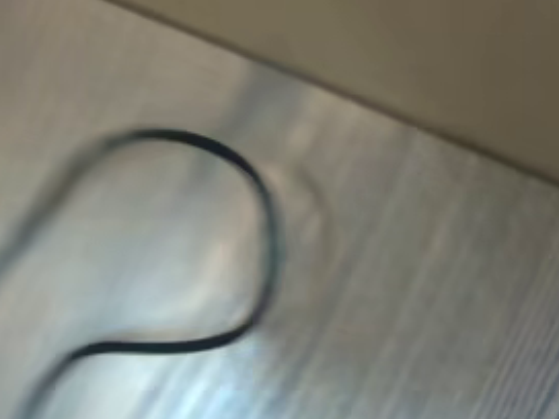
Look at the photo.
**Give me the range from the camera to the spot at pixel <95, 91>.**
roughly 28.6 centimeters

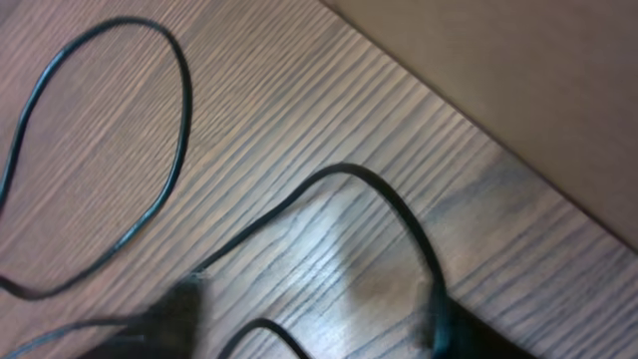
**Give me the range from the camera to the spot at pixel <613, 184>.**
roughly 15.3 centimeters

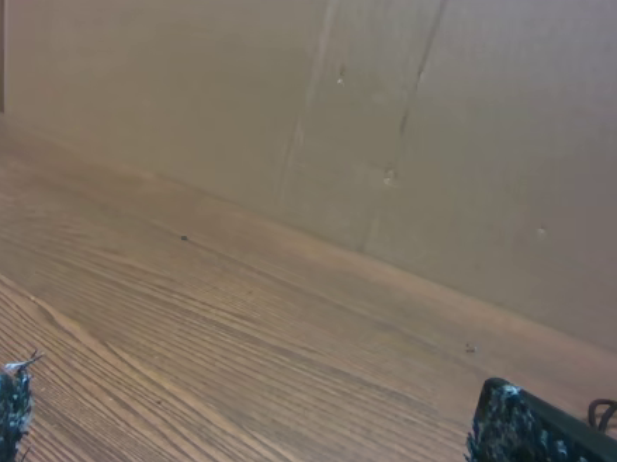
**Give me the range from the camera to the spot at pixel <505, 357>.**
roughly 50.4 centimeters

